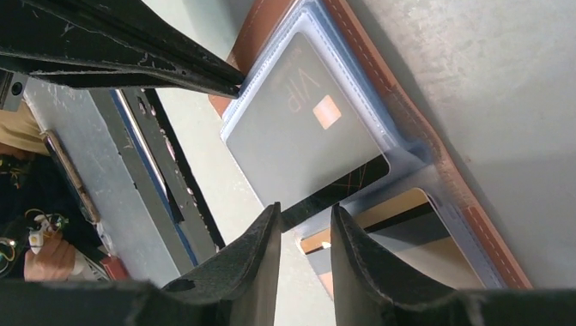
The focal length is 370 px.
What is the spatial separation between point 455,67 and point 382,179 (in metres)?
0.04

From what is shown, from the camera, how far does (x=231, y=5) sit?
0.16m

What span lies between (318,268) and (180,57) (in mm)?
115

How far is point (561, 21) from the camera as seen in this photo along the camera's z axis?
7.8cm

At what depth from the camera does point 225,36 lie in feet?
0.56

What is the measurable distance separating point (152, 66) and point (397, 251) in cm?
11.1

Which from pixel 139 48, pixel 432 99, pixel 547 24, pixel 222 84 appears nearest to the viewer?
pixel 547 24

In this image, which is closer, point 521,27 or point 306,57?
point 521,27

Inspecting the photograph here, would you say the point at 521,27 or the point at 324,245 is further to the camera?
the point at 324,245

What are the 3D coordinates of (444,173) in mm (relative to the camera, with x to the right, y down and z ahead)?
(48, 3, 111)

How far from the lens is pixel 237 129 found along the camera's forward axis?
0.17 m

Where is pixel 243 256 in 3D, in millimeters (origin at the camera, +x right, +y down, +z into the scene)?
(-11, 23, 92)

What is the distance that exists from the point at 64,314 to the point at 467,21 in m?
0.10

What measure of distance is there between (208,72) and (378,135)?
0.08 metres

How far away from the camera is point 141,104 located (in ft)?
0.92

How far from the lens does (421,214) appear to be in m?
0.12

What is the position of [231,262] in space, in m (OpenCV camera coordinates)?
(-0.013, 0.024, 0.088)

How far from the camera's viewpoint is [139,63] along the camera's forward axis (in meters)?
0.13

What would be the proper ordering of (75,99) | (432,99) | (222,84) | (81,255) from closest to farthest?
(432,99), (222,84), (75,99), (81,255)

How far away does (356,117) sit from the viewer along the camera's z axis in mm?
117

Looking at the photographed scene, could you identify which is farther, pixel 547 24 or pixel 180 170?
pixel 180 170

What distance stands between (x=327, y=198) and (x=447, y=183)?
47mm

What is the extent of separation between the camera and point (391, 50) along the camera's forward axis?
11.2cm
